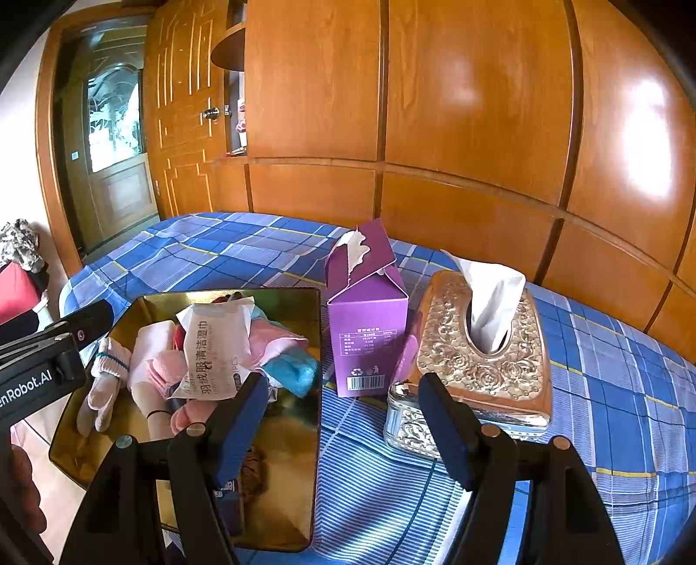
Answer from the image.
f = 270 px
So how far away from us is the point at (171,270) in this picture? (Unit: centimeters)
approximately 47.6 centimeters
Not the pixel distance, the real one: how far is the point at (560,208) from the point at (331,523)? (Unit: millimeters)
approximately 598 millimeters
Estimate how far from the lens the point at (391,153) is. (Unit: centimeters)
approximately 47.9 centimeters
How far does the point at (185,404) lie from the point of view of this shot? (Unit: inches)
approximately 7.5 inches
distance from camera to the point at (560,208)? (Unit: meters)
approximately 0.365 meters
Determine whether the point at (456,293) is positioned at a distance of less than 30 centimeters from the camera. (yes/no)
yes
